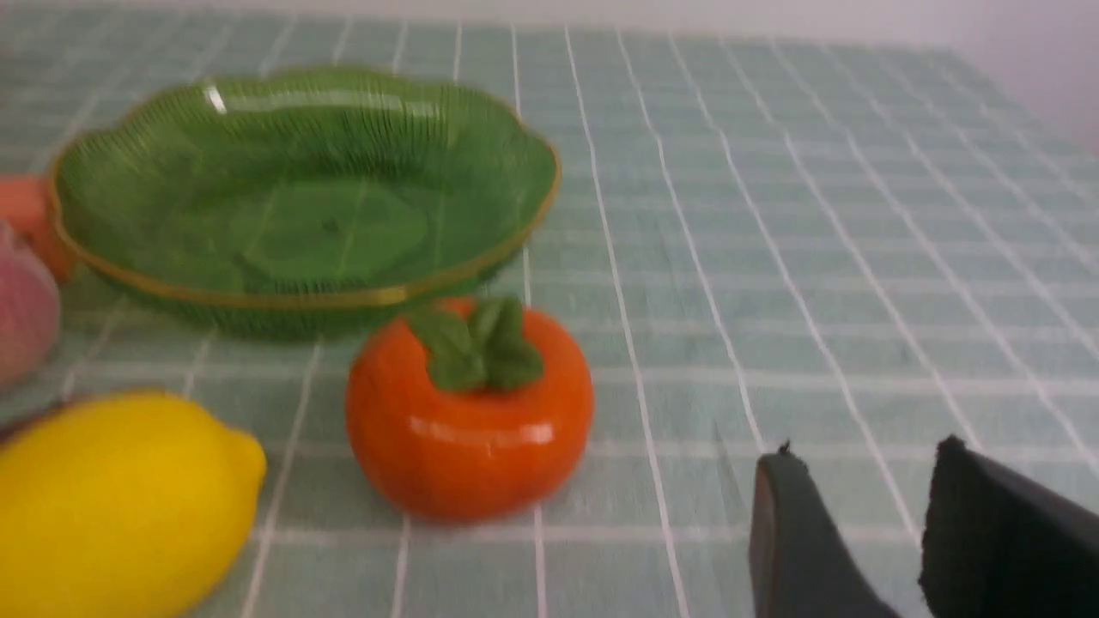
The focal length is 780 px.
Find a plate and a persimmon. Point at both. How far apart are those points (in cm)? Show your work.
Plate: at (303, 198), depth ≈ 45.3 cm
Persimmon: at (470, 391), depth ≈ 25.9 cm
Offset across the image ≈ 15.3 cm
Depth offset = 45.3 − 25.9 = 19.4 cm
Distance = √(offset across the image² + depth offset²) = √(15.3² + 19.4²) = 24.7 cm
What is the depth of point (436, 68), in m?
0.618
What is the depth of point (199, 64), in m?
0.586
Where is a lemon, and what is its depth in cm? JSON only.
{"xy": [131, 477], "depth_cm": 21.9}
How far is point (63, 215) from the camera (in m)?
0.353
